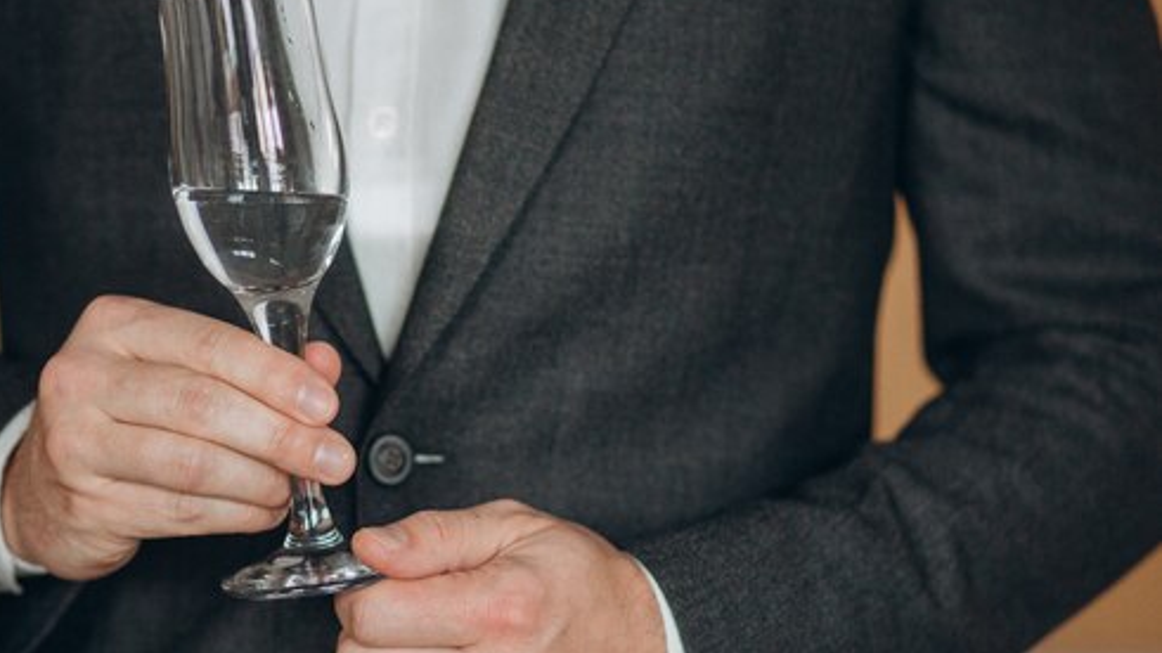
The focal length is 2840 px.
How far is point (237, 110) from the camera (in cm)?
93.9
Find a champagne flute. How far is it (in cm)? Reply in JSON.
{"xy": [263, 202], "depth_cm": 94.5}
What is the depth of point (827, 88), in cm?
114.4
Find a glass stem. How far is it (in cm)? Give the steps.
Pixel: (292, 339)
Edge pixels: (278, 292), (315, 550)
Apparent size = √((315 − 278)² + (550 − 292)²) = 261 px
Physical size ≈ 9.0 cm
Depth = focal length × physical size / apparent size = 2840 × 9.0 / 261 = 97.9 cm
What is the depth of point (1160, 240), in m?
1.139
